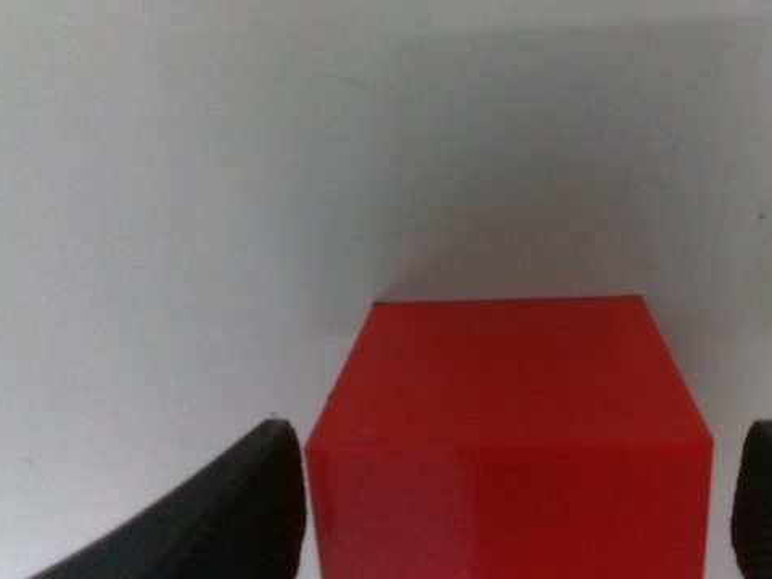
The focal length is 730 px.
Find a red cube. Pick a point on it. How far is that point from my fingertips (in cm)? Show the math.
Where the fingertips would meet: at (520, 482), depth ≈ 11.9 cm
Red cube: at (509, 449), depth ≈ 9.6 cm
Ahead = object depth - fingertip depth = 9.6 - 11.9 = -2.3 cm
Right of the fingertips ≈ -0.3 cm
Down from the fingertips ≈ -1.0 cm
Total distance = √(ahead² + right² + down²) = √((-2.3)² + (-0.3)² + (-1.0)²) = 2.5 cm
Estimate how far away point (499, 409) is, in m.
0.104
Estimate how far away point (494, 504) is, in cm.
9.8
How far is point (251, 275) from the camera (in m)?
0.141
